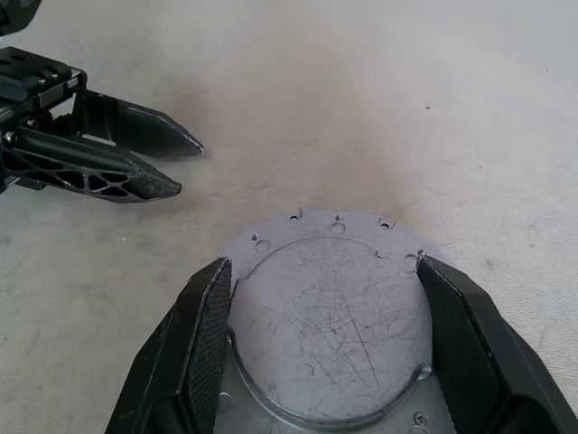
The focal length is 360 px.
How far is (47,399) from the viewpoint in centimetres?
12.3

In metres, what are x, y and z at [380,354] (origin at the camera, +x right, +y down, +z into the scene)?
(0.025, 0.036, 0.090)

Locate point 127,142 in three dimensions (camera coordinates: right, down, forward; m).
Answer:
(-0.089, -0.042, 0.200)

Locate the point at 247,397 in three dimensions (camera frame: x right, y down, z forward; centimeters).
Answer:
(-0.9, 4.5, 8.7)

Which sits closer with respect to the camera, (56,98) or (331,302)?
(331,302)

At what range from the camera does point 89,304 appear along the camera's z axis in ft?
0.485

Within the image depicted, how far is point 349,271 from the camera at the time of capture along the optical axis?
107mm

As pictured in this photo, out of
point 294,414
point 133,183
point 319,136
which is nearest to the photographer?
point 294,414

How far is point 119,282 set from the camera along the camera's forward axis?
0.154m

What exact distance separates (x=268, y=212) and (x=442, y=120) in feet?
0.379

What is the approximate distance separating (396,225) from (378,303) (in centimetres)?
3.2

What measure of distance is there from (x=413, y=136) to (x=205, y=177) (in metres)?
0.117

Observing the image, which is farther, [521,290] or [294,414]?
[521,290]

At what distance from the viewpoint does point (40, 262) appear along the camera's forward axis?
16.6cm

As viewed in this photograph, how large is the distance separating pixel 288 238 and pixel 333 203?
0.059 meters

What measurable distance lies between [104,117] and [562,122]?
0.251 metres

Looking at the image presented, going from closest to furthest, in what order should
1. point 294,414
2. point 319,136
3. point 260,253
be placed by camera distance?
point 294,414, point 260,253, point 319,136

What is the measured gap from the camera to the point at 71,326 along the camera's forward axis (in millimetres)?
141

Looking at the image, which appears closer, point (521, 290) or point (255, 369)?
point (255, 369)

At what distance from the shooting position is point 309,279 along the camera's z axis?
105 mm

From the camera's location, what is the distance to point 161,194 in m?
0.161

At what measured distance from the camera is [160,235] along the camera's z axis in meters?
0.171
